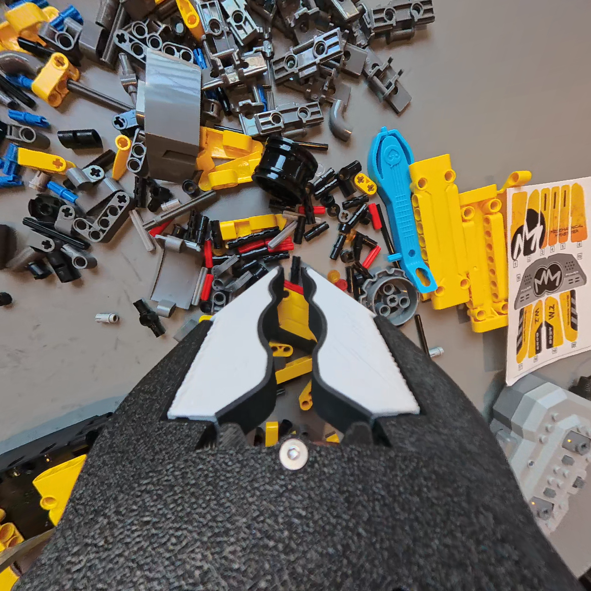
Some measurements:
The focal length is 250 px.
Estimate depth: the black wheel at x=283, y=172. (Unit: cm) about 12.1 centimeters
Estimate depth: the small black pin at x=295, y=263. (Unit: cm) about 15.2 centimeters
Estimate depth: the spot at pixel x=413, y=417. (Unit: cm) about 6.3 centimeters
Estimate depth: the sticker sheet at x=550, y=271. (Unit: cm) about 17.3 centimeters
